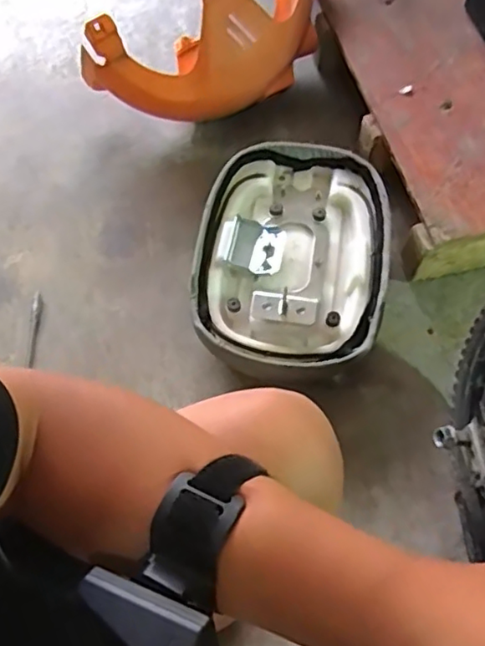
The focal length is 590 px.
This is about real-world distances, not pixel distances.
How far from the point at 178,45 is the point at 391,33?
39.5cm

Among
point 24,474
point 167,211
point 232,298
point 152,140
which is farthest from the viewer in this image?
point 152,140

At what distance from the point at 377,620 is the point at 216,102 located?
93.9 cm

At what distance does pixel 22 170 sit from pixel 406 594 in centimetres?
102.1

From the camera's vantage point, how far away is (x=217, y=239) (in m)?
0.866

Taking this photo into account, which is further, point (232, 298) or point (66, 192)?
point (66, 192)

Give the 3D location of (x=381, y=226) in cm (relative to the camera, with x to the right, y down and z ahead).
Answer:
(20.6, -14.4, 89.2)

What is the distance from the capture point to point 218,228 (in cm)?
87.9

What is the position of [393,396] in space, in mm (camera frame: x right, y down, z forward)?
(218, 107, 871)

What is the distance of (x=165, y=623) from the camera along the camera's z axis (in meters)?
0.252

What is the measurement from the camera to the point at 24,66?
1.163 meters

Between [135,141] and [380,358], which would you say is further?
[135,141]

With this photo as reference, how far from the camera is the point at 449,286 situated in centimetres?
95.7

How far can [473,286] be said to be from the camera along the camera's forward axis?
0.952 meters

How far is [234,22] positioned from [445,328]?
0.585 meters

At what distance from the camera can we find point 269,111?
1.090m

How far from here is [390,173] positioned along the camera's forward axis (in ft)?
3.191

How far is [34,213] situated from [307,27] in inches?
22.92

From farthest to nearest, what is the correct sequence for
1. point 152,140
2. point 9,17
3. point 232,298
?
point 9,17, point 152,140, point 232,298

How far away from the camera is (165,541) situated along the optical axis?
10.80 inches

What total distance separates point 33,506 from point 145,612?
0.089 meters

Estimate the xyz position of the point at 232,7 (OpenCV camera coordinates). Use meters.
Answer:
(-0.016, -0.501, 0.945)

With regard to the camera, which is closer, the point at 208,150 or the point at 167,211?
the point at 167,211
